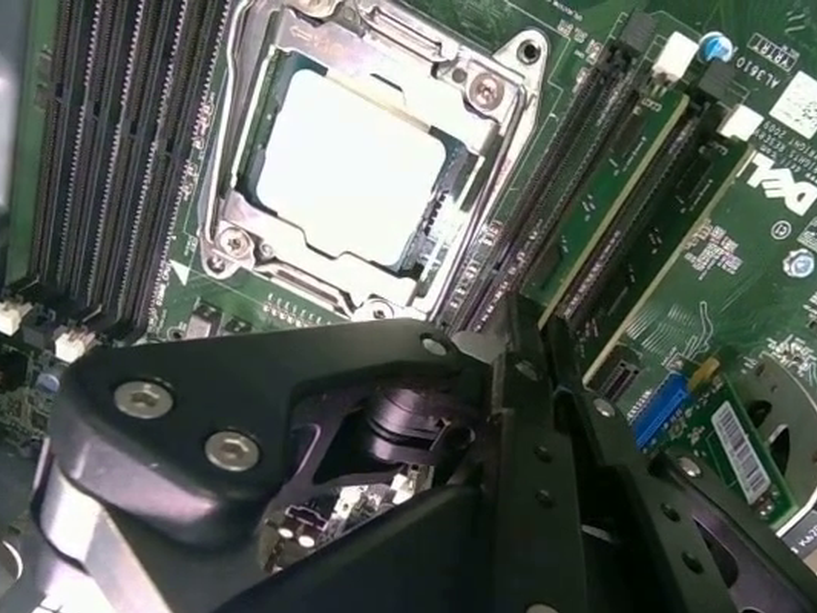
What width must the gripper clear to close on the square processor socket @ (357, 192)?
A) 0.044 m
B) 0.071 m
A)

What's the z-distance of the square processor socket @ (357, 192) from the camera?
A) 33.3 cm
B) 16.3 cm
B)

